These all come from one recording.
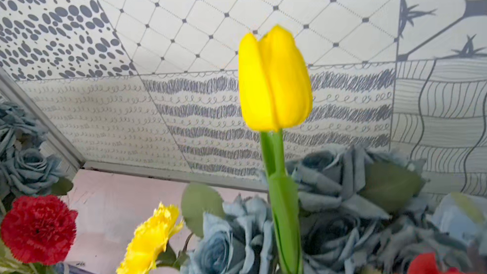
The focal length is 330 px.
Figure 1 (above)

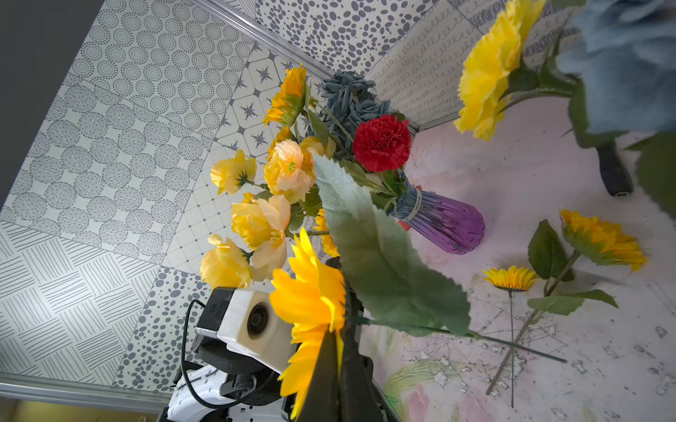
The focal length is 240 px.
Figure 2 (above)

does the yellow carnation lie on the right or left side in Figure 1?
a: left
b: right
a

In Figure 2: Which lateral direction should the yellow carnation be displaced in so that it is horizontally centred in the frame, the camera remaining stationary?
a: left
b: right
a

